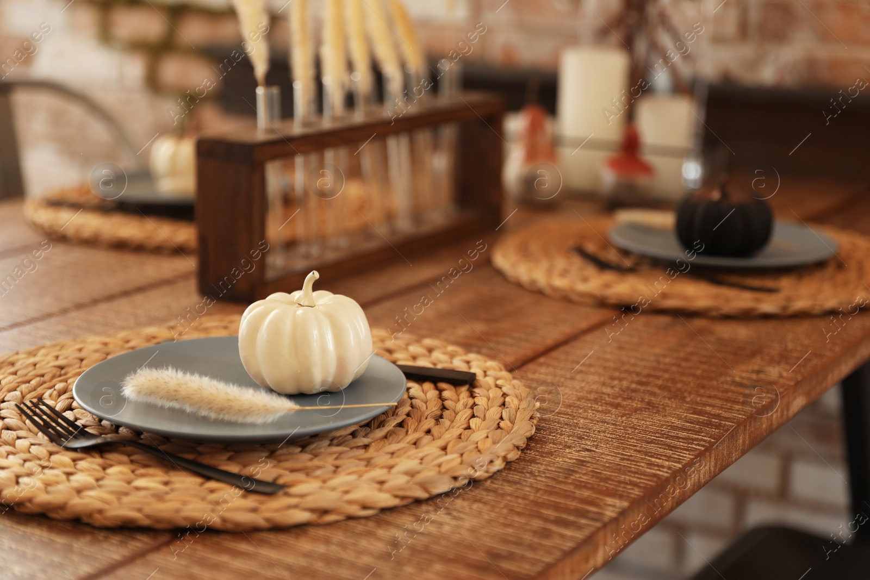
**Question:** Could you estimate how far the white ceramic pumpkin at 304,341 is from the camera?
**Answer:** 3.1 feet

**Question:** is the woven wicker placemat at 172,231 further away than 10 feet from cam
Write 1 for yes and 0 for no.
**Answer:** 0

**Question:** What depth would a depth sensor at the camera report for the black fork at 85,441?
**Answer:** 3.0 feet

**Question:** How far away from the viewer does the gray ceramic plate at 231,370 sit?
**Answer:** 3.3 feet

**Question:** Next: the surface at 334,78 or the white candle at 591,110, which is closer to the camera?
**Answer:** the surface at 334,78

